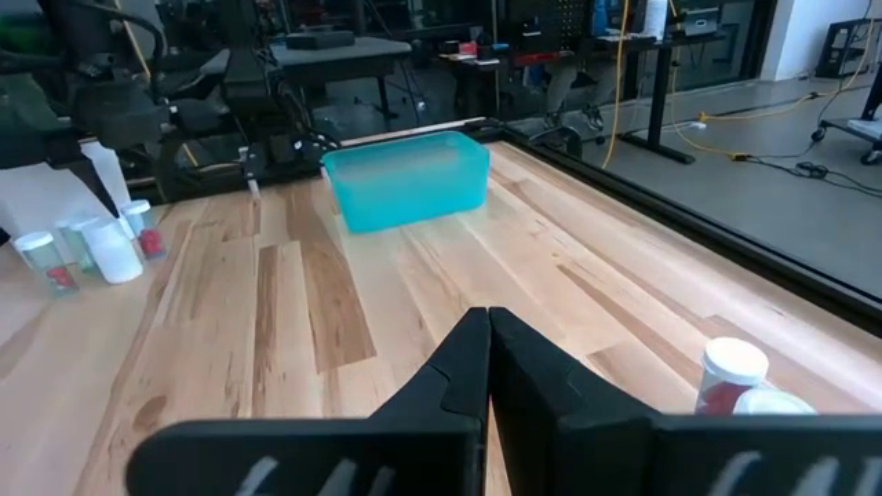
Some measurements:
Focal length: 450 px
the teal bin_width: 7 in
